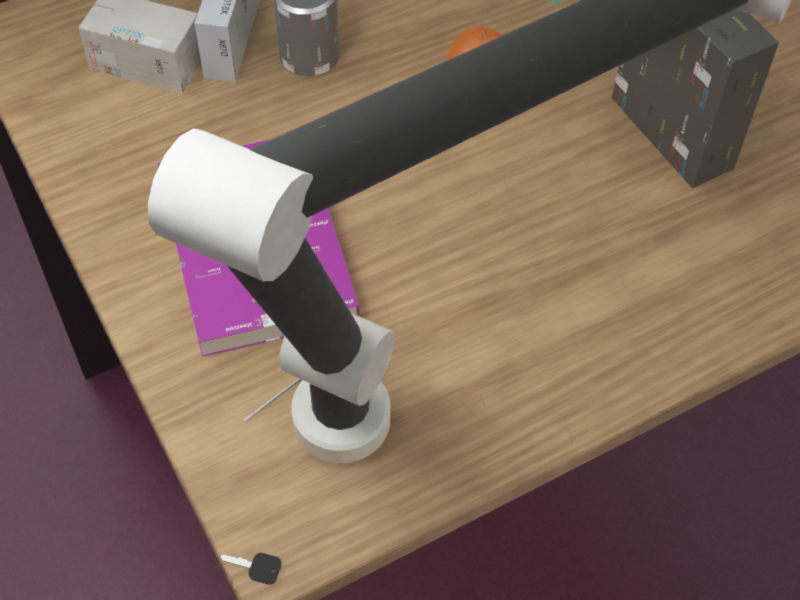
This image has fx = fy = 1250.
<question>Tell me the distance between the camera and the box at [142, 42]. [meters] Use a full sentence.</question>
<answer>The camera's distance to the box at [142, 42] comes out to 1.46 metres.</answer>
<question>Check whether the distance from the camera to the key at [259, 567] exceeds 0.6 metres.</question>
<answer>yes</answer>
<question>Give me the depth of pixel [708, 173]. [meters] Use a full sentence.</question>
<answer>Measured from the camera, pixel [708, 173] is 1.43 metres away.</answer>
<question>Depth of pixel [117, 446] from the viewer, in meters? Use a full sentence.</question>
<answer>From the viewpoint of this photo, pixel [117, 446] is 2.24 metres away.</answer>
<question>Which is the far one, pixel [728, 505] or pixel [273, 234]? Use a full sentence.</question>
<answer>Between pixel [273, 234] and pixel [728, 505], the one that lies farther from the camera is pixel [728, 505].</answer>
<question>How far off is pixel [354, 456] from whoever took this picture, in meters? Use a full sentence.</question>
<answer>Pixel [354, 456] has a depth from the camera of 1.23 metres.</answer>
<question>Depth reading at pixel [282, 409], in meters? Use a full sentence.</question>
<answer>Along the camera's viewing axis, pixel [282, 409] is 1.27 metres out.</answer>
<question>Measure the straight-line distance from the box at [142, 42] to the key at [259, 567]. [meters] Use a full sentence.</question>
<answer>The distance from the box at [142, 42] to the key at [259, 567] is 0.64 metres.</answer>
